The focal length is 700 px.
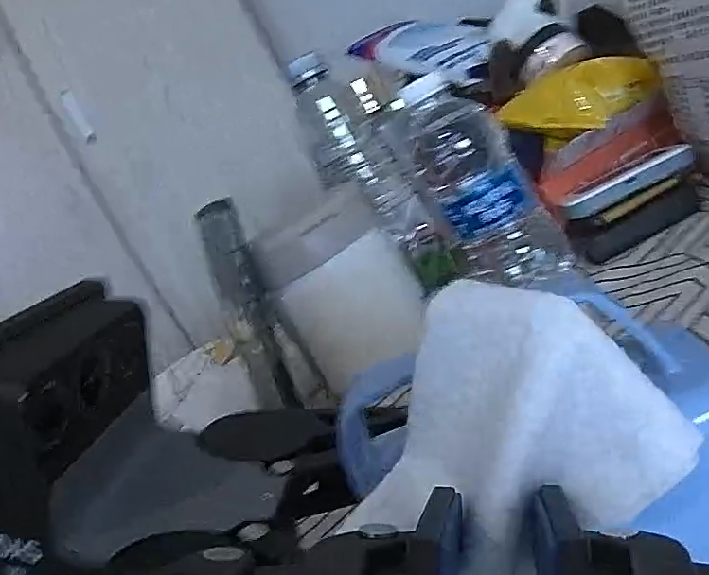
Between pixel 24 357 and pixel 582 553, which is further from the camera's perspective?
pixel 24 357

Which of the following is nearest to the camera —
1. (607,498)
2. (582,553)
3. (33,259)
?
(582,553)

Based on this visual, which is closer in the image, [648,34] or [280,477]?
[280,477]

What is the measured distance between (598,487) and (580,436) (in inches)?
0.49

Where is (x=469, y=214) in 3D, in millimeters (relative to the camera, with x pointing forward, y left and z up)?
(449, -73, 47)

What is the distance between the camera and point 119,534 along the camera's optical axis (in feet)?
0.613

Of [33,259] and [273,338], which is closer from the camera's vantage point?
[273,338]

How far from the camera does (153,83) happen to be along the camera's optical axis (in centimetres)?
109.9

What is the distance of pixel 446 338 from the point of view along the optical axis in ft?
0.470

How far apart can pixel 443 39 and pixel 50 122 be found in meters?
0.673

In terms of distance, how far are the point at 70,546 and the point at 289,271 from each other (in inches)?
10.60

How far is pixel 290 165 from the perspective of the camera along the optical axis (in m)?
1.184

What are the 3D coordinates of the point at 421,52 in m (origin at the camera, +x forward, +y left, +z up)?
(0.668, -0.059, 0.232)

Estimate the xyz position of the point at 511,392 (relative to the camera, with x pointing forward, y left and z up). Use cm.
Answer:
(13.6, -3.1, -2.1)

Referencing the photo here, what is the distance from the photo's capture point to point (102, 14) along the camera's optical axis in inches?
41.82

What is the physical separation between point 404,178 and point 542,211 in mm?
109

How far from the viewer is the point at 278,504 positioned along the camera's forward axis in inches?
8.15

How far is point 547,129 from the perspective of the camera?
0.478 meters

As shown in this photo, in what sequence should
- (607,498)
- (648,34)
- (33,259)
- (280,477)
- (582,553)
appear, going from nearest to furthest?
(582,553)
(607,498)
(280,477)
(648,34)
(33,259)

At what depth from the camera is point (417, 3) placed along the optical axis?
814 mm

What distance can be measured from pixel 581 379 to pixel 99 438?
0.147 m

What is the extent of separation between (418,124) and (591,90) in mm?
126

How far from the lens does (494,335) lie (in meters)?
0.139
